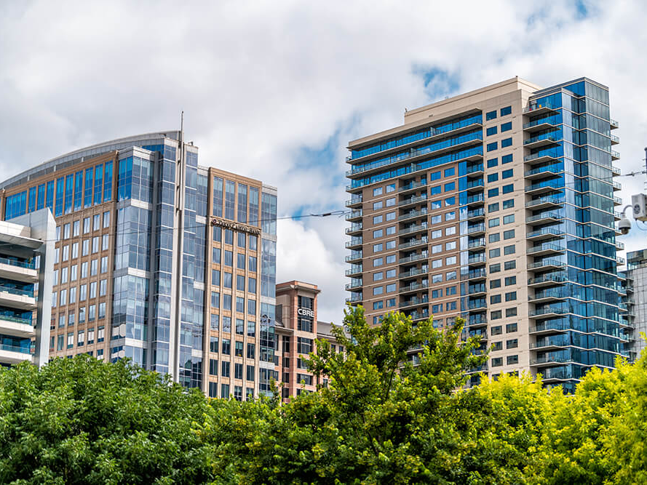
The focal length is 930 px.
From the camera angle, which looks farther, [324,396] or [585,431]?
[585,431]

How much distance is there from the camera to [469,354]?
33607 millimetres

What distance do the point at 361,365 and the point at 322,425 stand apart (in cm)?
244

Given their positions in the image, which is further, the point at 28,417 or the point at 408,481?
the point at 28,417

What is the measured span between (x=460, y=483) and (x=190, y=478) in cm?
1411

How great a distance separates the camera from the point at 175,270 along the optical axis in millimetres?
58061

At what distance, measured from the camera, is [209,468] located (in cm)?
4030

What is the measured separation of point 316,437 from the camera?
3080cm

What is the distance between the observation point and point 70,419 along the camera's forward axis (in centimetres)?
3939

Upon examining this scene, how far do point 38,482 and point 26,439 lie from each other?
1.86 meters

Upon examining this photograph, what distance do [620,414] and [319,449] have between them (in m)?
15.9

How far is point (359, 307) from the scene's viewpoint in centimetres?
3342

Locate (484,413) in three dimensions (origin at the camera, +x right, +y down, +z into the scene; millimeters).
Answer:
(5677, 6038, 32819)

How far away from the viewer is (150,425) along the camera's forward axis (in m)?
40.8

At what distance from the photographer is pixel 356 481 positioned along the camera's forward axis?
96.0ft

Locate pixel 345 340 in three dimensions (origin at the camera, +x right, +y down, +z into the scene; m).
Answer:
(0.79, 3.57, 33.87)

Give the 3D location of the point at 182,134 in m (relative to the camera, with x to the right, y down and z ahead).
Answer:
(-11.10, -8.53, 73.50)

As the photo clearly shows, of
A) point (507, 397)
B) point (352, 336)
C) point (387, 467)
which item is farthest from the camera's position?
point (507, 397)

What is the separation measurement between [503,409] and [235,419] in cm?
969

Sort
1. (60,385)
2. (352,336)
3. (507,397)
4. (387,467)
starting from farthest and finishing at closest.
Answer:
(507,397) > (60,385) > (352,336) > (387,467)

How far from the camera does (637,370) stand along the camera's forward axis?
31.0 metres

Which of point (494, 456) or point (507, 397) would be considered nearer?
point (494, 456)

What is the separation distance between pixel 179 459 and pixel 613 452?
18.0 m
